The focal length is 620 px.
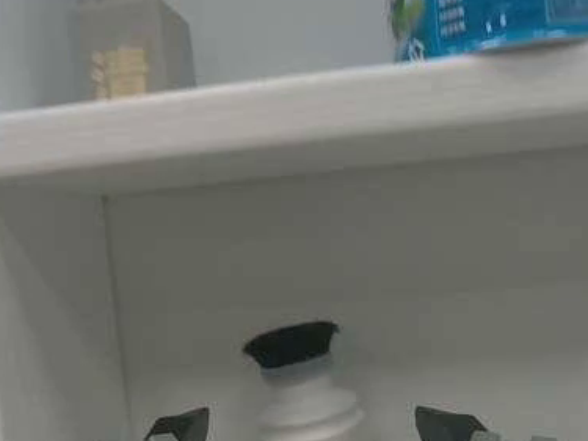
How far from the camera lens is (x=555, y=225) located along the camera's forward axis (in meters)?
0.238

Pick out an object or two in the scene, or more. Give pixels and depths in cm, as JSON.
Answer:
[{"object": "cabinet", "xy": [297, 112], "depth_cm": 16.9}, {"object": "white ribbed bottle", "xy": [309, 426], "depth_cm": 22.6}]

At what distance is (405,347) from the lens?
9.55 inches

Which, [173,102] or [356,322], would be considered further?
[356,322]

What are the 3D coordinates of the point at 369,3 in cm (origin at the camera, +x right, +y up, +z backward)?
(2.9, 8.3, -24.8)

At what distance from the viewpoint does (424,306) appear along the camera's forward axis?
242 millimetres

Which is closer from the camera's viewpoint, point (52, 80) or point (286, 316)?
point (52, 80)

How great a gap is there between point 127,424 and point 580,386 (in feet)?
0.596

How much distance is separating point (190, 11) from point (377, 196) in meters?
0.106

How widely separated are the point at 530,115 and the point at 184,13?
151 mm

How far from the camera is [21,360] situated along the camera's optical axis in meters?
0.176

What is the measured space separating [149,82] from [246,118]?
0.054 m

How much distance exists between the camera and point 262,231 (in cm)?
24.9

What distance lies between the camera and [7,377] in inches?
6.62

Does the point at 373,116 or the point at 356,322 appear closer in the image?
the point at 373,116

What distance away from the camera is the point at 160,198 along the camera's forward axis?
252 millimetres

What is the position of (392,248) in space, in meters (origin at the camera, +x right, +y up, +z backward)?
(0.039, -0.011, -0.244)

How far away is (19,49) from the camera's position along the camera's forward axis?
0.644 feet
